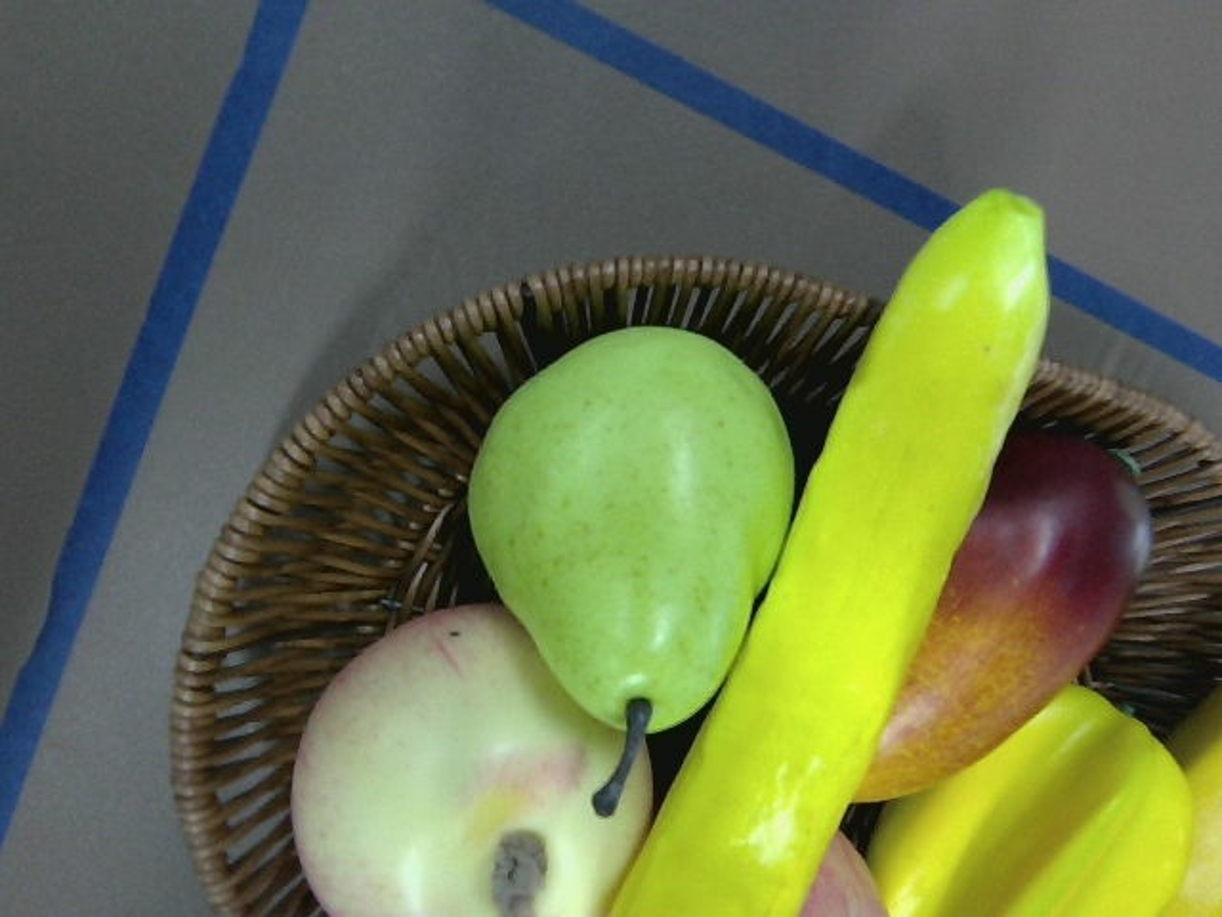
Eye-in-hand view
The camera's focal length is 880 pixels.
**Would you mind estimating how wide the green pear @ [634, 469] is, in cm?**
approximately 6.7 centimeters

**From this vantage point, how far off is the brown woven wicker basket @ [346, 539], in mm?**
approximately 214 millimeters

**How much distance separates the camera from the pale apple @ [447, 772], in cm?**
approximately 17.5 centimeters

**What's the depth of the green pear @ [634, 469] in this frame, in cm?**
approximately 17.2 centimeters

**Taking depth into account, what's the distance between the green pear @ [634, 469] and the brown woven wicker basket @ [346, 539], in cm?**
approximately 8.3 centimeters

